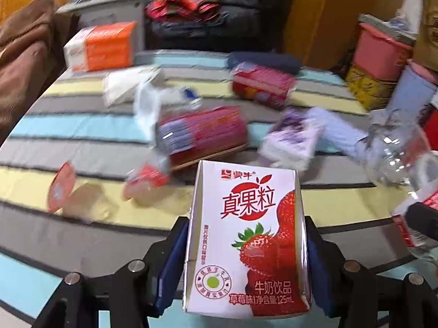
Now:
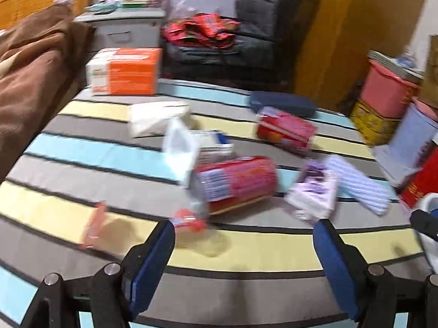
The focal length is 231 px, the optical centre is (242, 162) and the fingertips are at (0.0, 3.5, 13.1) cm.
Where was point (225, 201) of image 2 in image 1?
[187, 153]
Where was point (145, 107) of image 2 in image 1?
[119, 75]
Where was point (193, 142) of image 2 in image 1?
[156, 98]
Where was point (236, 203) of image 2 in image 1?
[201, 156]
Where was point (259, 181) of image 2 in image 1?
[226, 130]
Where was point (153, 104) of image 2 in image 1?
[127, 72]
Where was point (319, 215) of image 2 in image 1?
[297, 167]
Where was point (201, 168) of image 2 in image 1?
[163, 121]
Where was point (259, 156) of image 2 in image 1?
[227, 106]
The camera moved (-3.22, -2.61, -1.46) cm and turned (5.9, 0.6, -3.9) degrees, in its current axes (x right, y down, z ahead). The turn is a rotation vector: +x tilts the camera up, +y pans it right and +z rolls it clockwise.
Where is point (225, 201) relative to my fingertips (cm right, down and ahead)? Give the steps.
Match in image 1: (187, 153)
Lens distortion: small
Corrected for the turn = (187, 153) rotated by (-5.9, -0.6, 3.9) degrees = (184, 173)
Shift in x = 184 − 225 = -41 px
Pixels from centre = 184 − 242 = -58 px
Depth = (focal length × move right − pixels from centre × move ahead) / shift = (231 × (-3.22) − (-58) × (-1.46)) / (-41) = (-743.82 − 84.68) / (-41) = -828.5 / (-41) = 20.2 cm
Right of the camera = (x − centre x) × depth / focal length = (225 − 242) × 20.2 / 231 = -1.5 cm
Down from the camera = (y − centre y) × depth / focal length = (201 − 162) × 20.2 / 231 = 3.4 cm
Offset = (right, down, depth) − fingertips = (-1.5, 3.4, 20.2) − (0.0, 3.5, 13.1) = (-1.5, -0.1, 7.1) cm
Between the fingers? no
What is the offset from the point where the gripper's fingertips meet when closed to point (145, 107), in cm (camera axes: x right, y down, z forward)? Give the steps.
Match in image 1: (119, 75)
Lens distortion: too large to triangulate
Depth by eye ≈ 28.6 cm
Right of the camera ≈ -13.1 cm
Down from the camera ≈ -7.5 cm
Offset = (right, down, depth) − fingertips = (-13.1, -7.5, 28.6) − (0.0, 3.5, 13.1) = (-13.1, -11.0, 15.5) cm
Between the fingers? no
